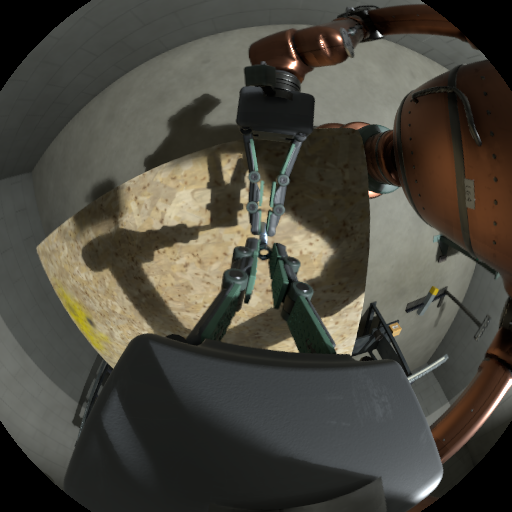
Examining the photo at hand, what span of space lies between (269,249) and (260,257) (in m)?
0.012

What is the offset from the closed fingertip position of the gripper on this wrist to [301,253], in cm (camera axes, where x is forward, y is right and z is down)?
(19.7, 8.5, -0.9)

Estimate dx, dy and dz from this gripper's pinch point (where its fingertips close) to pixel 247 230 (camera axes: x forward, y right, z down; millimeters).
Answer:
(180, -24, -53)

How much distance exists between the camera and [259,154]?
0.953 feet

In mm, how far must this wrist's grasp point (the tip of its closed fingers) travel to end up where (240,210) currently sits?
190

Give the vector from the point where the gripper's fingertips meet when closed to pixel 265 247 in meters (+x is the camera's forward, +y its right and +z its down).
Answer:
(0.008, 0.002, -0.012)

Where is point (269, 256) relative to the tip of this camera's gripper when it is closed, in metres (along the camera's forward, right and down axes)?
(0.012, 0.006, -0.003)

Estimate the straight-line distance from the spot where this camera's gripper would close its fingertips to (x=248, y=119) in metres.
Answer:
0.164

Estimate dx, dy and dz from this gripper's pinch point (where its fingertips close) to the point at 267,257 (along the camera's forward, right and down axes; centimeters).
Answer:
(1.3, 0.4, -0.2)

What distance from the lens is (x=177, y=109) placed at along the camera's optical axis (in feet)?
3.010

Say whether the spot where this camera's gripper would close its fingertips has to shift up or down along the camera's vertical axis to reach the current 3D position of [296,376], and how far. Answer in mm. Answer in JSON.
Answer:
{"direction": "down", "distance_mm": 27}

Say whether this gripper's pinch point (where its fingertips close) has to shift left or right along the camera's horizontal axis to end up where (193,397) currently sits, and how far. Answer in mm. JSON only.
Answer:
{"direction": "left", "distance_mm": 21}

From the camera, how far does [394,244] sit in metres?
1.293

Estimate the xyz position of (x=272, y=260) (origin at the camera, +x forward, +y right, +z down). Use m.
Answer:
(0.171, 0.015, 0.004)

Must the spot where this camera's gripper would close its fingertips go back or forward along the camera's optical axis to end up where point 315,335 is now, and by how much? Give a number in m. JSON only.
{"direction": "back", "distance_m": 0.088}

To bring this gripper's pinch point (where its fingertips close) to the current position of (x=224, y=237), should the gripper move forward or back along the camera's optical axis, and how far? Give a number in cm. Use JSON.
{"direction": "forward", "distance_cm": 18.7}

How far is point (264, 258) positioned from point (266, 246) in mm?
13

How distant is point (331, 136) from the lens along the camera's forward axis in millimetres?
268

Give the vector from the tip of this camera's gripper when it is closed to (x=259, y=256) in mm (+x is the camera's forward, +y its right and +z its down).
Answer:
(12, -4, -3)
